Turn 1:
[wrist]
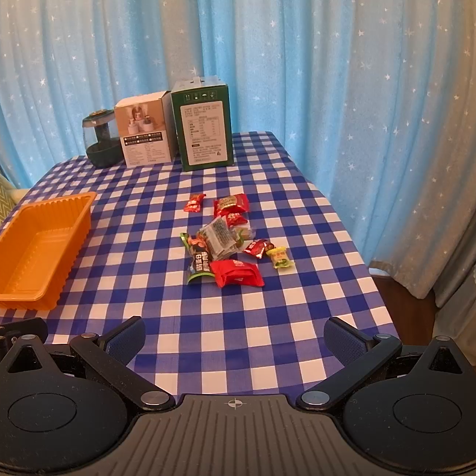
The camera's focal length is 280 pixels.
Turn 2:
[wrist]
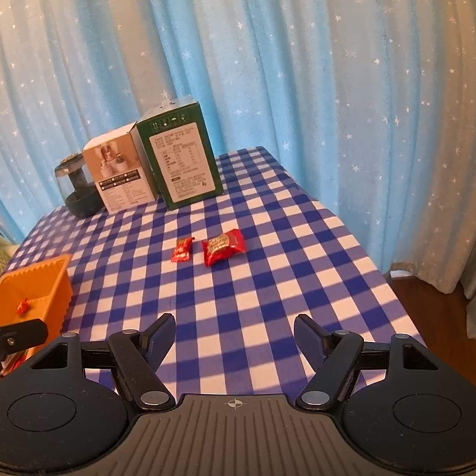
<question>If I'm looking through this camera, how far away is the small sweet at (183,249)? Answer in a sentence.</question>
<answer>It's 17.2 in away.</answer>
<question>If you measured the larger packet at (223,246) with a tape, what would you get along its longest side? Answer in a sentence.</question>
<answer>I make the larger packet at (223,246) about 2.6 in.</answer>
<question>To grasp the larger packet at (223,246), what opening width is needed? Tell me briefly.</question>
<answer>Probably around 1.4 in.</answer>
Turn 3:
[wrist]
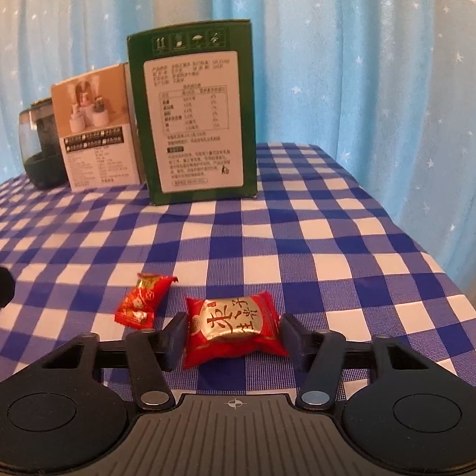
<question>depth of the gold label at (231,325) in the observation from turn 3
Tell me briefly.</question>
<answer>5.0 in.</answer>
